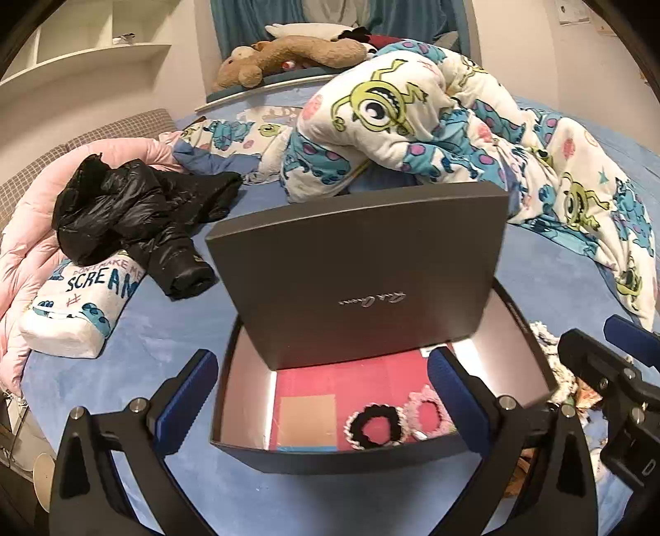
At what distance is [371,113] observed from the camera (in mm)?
474

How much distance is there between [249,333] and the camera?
11.67 inches

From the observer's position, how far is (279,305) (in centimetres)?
26.9

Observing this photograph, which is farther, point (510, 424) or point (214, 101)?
point (214, 101)

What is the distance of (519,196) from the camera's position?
518 mm

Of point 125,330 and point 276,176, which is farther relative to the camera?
point 276,176

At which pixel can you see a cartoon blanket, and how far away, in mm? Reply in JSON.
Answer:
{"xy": [453, 136], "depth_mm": 541}

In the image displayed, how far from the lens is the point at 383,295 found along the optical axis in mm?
265

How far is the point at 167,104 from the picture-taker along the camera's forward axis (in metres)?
1.134

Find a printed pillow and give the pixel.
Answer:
(78, 305)

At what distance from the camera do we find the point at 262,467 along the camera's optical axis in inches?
7.98

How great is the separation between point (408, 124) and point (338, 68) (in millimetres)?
728

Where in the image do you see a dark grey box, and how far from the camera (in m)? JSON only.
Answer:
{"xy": [338, 456], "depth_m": 0.152}

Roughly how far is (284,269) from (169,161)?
45.09 inches

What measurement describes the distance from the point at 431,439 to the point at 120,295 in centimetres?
68.7

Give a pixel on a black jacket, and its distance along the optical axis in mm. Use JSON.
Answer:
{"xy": [128, 219], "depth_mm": 501}

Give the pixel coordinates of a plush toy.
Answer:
(288, 58)

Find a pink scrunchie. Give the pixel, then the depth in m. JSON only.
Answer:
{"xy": [429, 412], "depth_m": 0.252}

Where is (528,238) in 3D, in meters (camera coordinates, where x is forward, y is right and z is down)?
(0.505, 0.544, -0.099)

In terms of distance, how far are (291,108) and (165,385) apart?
1.367m

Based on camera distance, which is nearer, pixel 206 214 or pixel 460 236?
pixel 460 236

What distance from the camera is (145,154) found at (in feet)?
2.739

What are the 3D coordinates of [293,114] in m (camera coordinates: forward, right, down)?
(1.112, -0.157, -0.836)
